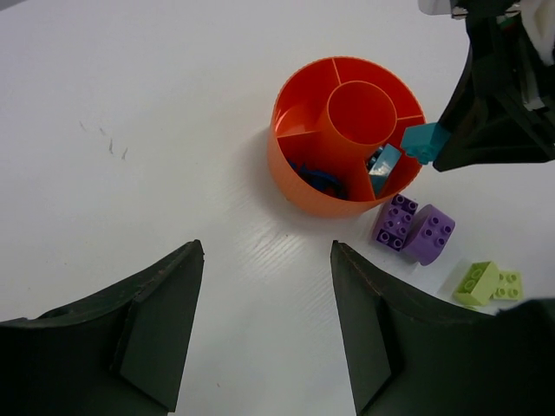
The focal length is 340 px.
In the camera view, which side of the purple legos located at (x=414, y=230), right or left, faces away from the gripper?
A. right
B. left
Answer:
A
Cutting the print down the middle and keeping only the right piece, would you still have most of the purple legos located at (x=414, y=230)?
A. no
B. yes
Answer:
B
